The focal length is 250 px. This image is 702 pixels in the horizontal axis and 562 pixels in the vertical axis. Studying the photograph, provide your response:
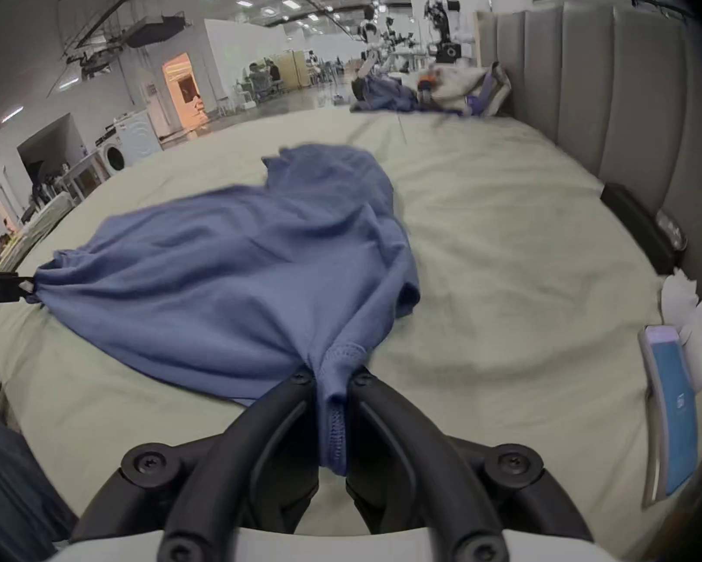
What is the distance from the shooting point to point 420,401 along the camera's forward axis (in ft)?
0.448

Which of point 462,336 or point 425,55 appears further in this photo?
point 425,55

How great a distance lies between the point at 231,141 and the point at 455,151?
62.6 cm

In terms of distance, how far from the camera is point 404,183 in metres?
0.295

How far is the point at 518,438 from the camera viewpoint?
0.109m

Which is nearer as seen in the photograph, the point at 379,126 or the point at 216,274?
the point at 216,274

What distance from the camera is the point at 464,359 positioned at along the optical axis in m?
0.149

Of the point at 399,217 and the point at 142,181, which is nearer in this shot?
the point at 399,217

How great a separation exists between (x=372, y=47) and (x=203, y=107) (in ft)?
17.129

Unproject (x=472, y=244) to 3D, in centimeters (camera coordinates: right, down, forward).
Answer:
(11.5, -3.2, 21.3)

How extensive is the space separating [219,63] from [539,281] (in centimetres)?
771.0

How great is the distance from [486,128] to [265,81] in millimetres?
6841

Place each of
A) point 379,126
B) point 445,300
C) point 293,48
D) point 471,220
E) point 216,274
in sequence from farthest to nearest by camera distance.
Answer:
point 293,48 → point 379,126 → point 471,220 → point 216,274 → point 445,300

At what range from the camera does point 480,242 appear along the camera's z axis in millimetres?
213

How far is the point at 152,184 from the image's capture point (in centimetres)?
49.0

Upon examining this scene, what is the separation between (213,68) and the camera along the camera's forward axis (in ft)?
13.464

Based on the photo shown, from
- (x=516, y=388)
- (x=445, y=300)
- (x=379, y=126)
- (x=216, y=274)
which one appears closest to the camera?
(x=516, y=388)

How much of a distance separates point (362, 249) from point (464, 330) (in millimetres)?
96

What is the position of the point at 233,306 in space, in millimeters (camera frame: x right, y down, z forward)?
(-82, 19, 160)

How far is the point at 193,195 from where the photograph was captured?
345mm

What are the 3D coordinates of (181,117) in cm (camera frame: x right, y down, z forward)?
(-490.5, -472.8, 497.0)

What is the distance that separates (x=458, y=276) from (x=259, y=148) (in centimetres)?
51.1

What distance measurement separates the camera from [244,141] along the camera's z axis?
57.7cm
